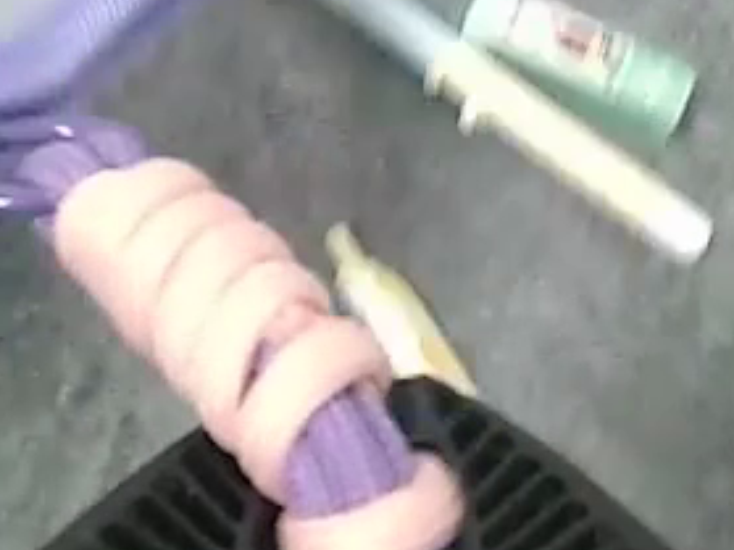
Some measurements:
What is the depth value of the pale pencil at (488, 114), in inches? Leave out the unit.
11.6

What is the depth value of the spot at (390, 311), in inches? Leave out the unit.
10.7

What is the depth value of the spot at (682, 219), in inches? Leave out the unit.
11.3

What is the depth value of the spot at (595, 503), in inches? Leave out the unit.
4.2

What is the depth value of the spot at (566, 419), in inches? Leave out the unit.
10.8

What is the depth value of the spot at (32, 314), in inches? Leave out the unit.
10.9

